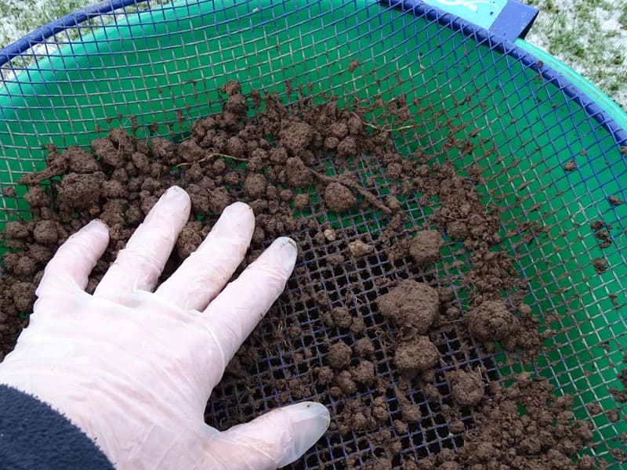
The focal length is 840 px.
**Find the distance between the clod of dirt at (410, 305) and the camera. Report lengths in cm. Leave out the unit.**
51.5

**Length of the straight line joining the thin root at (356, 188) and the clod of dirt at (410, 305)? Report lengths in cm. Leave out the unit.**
9.0

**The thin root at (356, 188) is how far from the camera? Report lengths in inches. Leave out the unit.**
21.9

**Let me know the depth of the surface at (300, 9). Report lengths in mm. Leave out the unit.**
562

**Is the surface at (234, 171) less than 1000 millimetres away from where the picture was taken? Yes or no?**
Yes

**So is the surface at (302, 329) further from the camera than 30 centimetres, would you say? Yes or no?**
Yes

